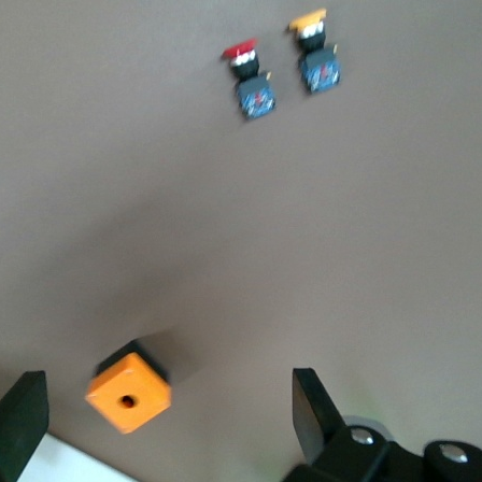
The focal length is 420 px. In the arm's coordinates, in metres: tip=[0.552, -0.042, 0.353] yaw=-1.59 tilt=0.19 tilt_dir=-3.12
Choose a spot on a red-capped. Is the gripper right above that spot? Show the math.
Red-capped: pixel (245, 46)
Spot straight below the gripper: (182, 187)
Gap right in the picture ≈ 0.070 m
Gap up in the picture ≈ 0.154 m
Picture right, in the arm's axes = (cos(yaw), sin(yaw)) = (cos(-1.59), sin(-1.59)) = (-0.019, -1.000)
Picture up, in the arm's axes = (-sin(yaw), cos(yaw)) = (1.000, -0.019)
Move = gap right · picture right + gap up · picture up = 0.070 · (-0.019, -1.000) + 0.154 · (1.000, -0.019) = (0.153, -0.073) m
Goal = tip + move = (0.552, -0.042) + (0.153, -0.073) = (0.705, -0.115) m
Distance to move = √(0.153² + (-0.073)²) = 0.170 m
Lined up (within 0.02 m)? 0.170 ≥ 0.02, so no
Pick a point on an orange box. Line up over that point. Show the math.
Orange box: pixel (128, 393)
Spot straight below the gripper: (182, 187)
Gap right in the picture ≈ -0.071 m
Gap up in the picture ≈ -0.247 m
Picture right, in the arm's axes = (cos(yaw), sin(yaw)) = (cos(-1.59), sin(-1.59)) = (-0.019, -1.000)
Picture up, in the arm's axes = (-sin(yaw), cos(yaw)) = (1.000, -0.019)
Move = gap right · picture right + gap up · picture up = -0.071 · (-0.019, -1.000) + (-0.247) · (1.000, -0.019) = (-0.246, 0.076) m
Goal = tip + move = (0.552, -0.042) + (-0.246, 0.076) = (0.306, 0.034) m
Distance to move = √((-0.246)² + 0.076²) = 0.257 m
Lined up already (within 0.02 m)? 0.257 ≥ 0.02, so no
